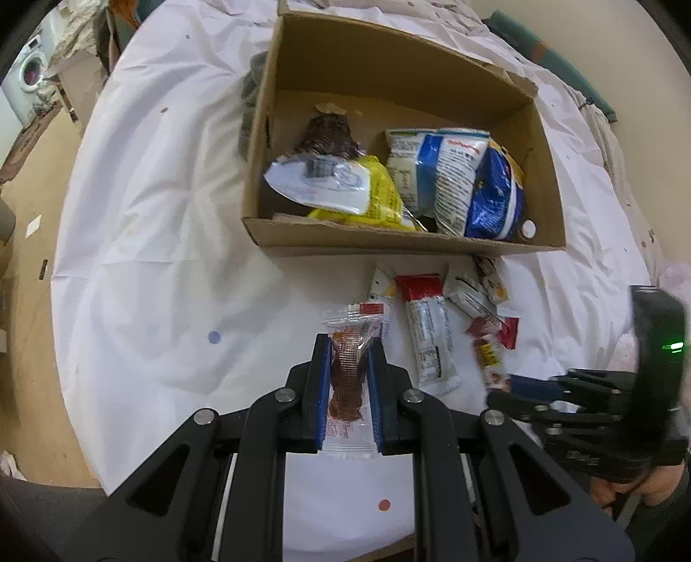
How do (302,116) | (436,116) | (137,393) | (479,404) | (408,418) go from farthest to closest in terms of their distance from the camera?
(436,116)
(302,116)
(479,404)
(137,393)
(408,418)

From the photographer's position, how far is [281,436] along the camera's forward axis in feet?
0.212

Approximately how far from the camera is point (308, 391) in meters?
0.081

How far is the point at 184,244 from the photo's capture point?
0.640 ft

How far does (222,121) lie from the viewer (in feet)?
0.791

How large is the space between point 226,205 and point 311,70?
6.17 inches

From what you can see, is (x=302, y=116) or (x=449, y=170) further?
(x=302, y=116)

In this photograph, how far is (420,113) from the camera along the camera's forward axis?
267mm

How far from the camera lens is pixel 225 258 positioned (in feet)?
0.660

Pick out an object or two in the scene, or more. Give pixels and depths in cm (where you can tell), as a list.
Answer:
- washing machine [28, 76]
- cardboard box [389, 242]
- white cloth [173, 260]: 18.8 cm
- dark packet [328, 136]: 19.5 cm
- brown snack [348, 376]: 11.0 cm
- small bottle cap [528, 228]: 24.5 cm

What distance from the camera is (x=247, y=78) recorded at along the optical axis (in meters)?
0.259

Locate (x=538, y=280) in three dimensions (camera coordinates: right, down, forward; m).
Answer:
(0.242, 0.004, 0.274)

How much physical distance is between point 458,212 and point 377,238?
86 mm

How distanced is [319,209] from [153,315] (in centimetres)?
15.6

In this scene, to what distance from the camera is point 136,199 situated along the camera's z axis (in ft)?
0.639

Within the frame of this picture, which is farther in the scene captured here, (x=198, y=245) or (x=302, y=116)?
(x=302, y=116)

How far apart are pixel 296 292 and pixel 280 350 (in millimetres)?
47

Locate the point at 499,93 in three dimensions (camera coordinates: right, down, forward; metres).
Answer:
(0.169, -0.204, 0.206)
